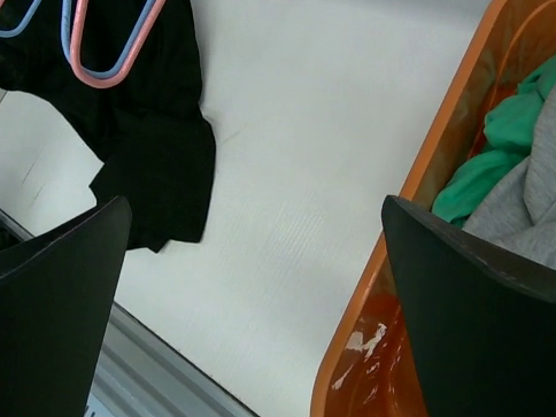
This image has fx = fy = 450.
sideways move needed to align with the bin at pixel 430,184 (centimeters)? Right: 11.0 cm.
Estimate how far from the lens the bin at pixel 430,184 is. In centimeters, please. 28.5 cm.
